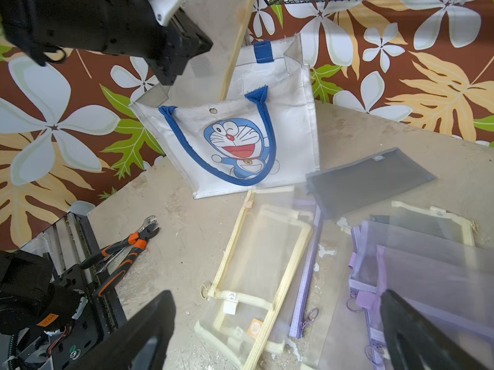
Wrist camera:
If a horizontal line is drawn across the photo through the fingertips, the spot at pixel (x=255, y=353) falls below it.
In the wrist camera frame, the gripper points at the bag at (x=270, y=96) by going up.
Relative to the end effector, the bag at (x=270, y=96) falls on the left.
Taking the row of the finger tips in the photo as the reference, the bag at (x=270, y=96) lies above it.
